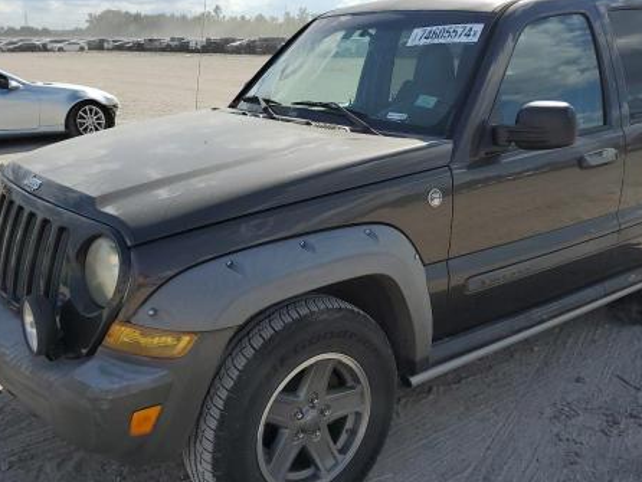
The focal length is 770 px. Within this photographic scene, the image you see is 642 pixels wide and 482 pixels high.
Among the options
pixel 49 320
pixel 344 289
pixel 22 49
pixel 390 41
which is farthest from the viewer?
pixel 22 49

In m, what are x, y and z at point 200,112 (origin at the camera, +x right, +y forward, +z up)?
(-0.66, 4.20, 0.70)

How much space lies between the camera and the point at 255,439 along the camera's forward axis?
275cm

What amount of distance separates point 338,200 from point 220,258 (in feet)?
1.75

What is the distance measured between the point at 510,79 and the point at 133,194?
1759mm

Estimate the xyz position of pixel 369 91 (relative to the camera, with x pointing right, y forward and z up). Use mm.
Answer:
(234, 3689, 727)

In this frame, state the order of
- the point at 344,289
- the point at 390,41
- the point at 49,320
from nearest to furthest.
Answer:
1. the point at 49,320
2. the point at 344,289
3. the point at 390,41

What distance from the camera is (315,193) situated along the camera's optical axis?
9.35 feet

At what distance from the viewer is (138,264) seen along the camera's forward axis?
254 centimetres

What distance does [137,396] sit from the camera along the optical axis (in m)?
2.51

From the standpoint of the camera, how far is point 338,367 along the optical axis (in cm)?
302

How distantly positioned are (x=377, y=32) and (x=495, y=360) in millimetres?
1956

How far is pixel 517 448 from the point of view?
3501mm

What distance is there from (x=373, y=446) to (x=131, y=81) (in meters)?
23.8

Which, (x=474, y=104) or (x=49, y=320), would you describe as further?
(x=474, y=104)

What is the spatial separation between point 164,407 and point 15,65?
38.1m

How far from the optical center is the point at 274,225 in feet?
8.97

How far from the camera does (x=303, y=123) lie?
3.68 m

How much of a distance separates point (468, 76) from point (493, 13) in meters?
0.38

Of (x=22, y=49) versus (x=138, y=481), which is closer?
(x=138, y=481)

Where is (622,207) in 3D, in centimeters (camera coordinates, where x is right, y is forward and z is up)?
(160, 400, 18)

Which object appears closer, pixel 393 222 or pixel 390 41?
pixel 393 222

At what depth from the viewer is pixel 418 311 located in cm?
314
